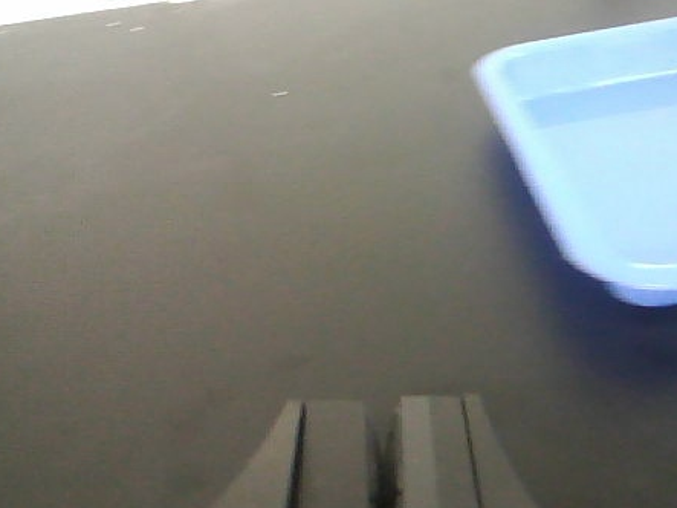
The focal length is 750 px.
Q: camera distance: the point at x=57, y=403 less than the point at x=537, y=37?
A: Yes
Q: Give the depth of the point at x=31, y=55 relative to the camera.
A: 692 mm
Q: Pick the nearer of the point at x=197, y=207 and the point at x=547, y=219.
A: The point at x=547, y=219
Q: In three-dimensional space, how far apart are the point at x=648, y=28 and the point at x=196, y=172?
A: 295 mm
